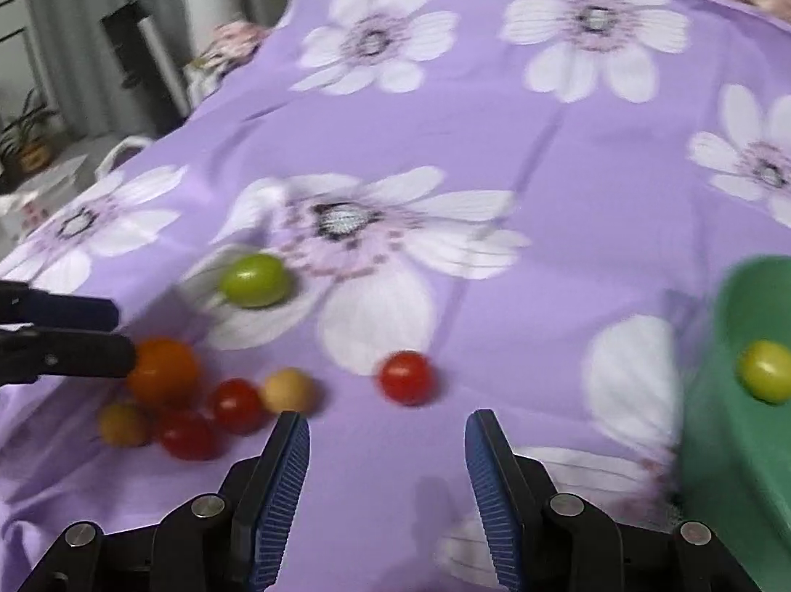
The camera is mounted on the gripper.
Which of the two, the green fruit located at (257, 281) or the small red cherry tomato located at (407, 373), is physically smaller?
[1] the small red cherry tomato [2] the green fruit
[1]
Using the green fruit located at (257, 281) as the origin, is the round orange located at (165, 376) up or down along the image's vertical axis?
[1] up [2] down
[2]
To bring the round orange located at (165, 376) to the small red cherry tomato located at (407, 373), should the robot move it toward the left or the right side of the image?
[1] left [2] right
[2]
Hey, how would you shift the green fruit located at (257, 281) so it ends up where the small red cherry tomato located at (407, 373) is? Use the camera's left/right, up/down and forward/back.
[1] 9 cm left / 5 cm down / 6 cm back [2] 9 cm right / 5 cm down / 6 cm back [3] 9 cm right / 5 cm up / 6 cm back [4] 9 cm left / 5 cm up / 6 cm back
[2]
